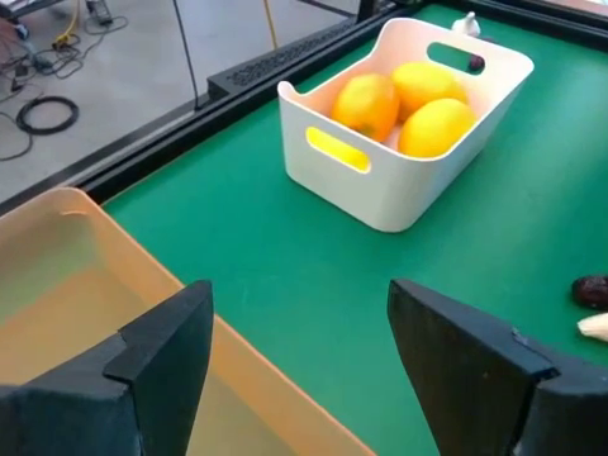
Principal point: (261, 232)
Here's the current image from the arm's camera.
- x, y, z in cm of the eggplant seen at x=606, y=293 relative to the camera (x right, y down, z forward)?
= [22.7, 4.1, 26.8]
